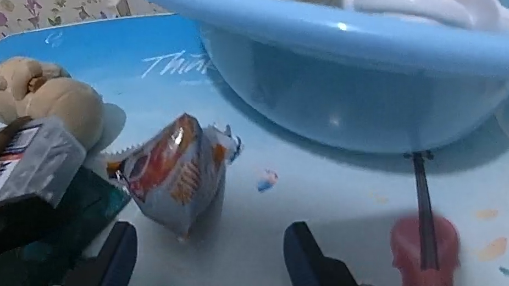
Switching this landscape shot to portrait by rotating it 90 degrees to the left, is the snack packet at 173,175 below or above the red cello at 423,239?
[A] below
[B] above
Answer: A
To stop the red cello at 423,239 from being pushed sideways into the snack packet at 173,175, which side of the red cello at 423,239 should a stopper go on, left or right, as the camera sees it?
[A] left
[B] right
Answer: A
